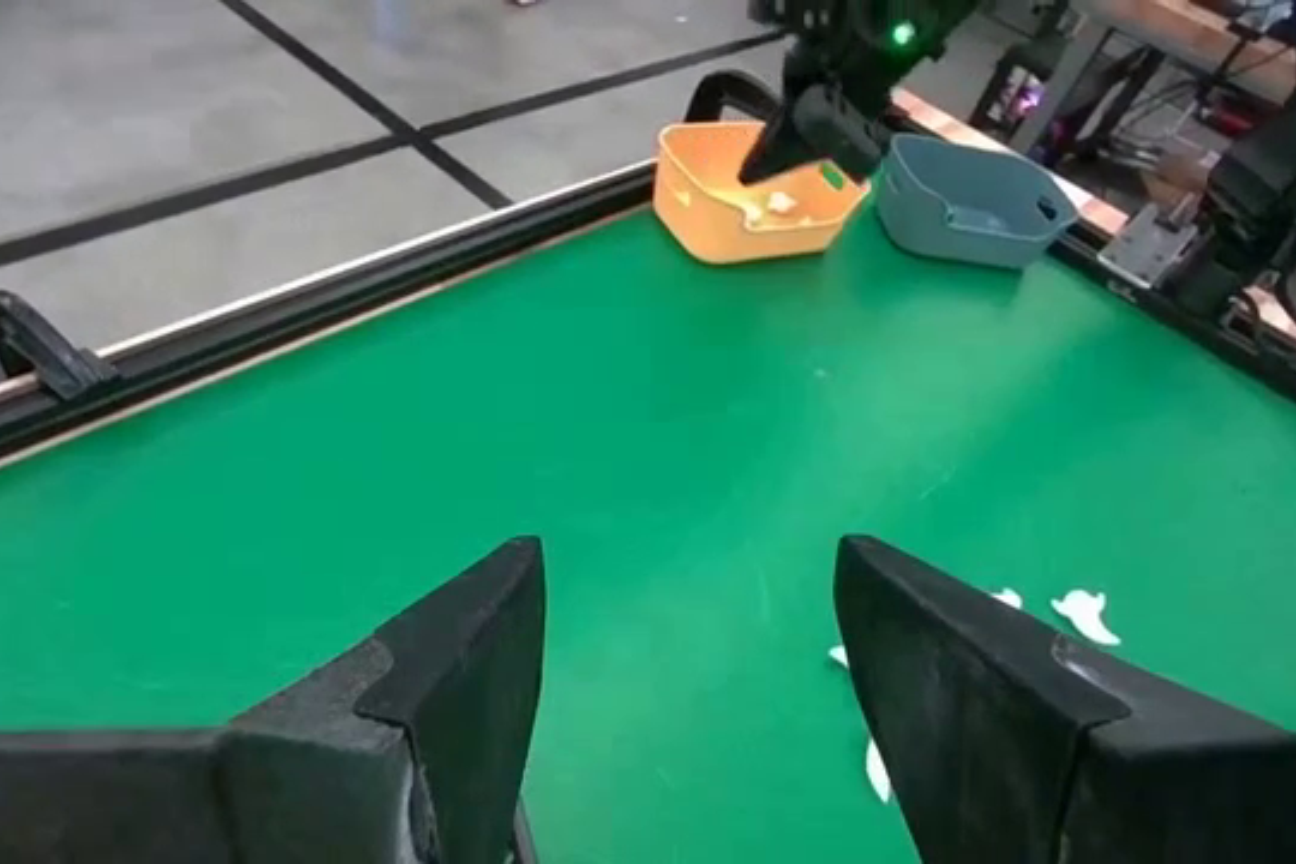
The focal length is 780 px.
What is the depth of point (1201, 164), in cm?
276.8
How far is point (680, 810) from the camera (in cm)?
31.8
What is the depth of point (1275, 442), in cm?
60.2
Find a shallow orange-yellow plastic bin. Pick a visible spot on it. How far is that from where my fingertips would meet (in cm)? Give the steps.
Where the fingertips would meet: at (691, 574), depth: about 11.0 cm
Shallow orange-yellow plastic bin: at (716, 214), depth: about 54.9 cm
Forward = object depth - fingertip depth = 54.9 - 11.0 = 43.9 cm
Right of the fingertips: about 5.8 cm
Down from the fingertips: about -17.7 cm
Distance = sqrt(forward^2 + right^2 + down^2) = sqrt(43.9^2 + 5.8^2 + (-17.7)^2) = 47.7 cm
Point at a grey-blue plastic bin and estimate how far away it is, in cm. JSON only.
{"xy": [978, 207], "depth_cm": 73.0}
